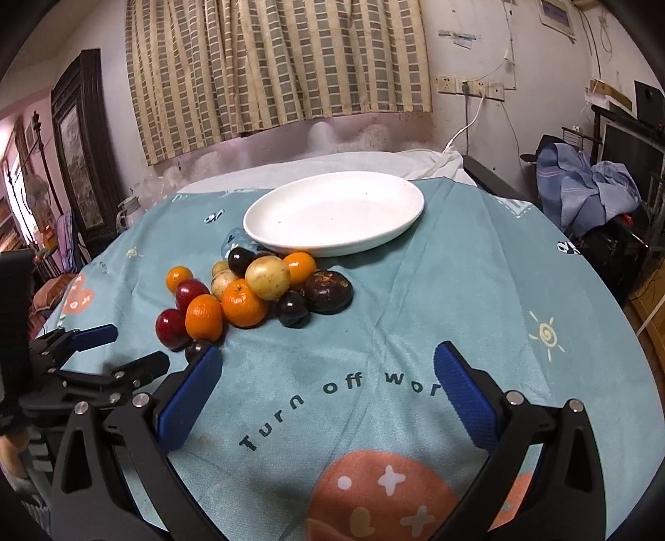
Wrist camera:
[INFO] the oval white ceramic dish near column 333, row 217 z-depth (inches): 14.7
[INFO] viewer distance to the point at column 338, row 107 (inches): 34.6
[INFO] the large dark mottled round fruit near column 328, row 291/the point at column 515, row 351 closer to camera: point at column 515, row 351
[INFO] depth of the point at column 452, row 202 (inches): 12.8
